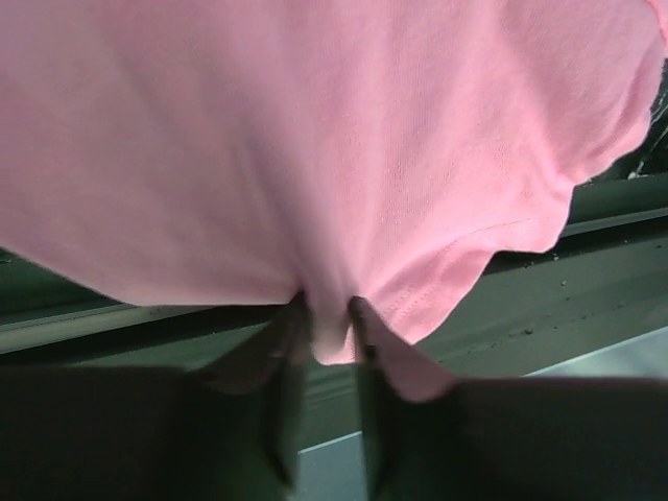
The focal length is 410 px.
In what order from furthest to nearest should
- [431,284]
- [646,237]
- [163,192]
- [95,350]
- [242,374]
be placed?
[646,237] > [431,284] > [95,350] > [163,192] > [242,374]

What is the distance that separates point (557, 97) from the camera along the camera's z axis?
0.128m

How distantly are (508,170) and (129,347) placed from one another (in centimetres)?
14.3

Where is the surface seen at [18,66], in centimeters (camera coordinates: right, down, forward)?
(-6.3, -3.7, 7.9)

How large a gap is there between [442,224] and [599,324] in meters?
0.203

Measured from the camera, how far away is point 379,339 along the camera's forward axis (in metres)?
0.101

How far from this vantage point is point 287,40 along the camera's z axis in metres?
0.090

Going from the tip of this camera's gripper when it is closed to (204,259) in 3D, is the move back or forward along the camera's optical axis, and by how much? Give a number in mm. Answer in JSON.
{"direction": "back", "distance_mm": 23}

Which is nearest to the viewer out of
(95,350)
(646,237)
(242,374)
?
(242,374)

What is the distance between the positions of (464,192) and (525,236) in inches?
1.82

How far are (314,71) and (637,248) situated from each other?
22.0 centimetres

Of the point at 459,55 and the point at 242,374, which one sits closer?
the point at 242,374

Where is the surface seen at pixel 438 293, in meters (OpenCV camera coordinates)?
(0.042, 0.016, 0.166)

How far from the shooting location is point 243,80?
92mm

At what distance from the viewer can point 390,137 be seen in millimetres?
118

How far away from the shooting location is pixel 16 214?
0.097m

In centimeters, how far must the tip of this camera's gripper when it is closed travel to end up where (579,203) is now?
12.3

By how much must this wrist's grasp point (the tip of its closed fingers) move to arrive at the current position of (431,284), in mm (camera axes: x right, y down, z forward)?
(41, -7, 15)

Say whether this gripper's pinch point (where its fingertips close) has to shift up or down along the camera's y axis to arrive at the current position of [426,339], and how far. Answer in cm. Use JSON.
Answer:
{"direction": "down", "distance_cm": 2.3}

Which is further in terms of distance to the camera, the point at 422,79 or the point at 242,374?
the point at 422,79

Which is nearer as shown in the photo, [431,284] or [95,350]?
[95,350]

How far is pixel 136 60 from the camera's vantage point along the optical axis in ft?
0.276

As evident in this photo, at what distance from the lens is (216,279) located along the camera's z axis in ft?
0.432

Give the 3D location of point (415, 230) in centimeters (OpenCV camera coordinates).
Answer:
(2.8, -0.9, 14.3)

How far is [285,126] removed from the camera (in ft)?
0.339

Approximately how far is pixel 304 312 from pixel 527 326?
163 millimetres

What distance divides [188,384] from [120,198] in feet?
0.283
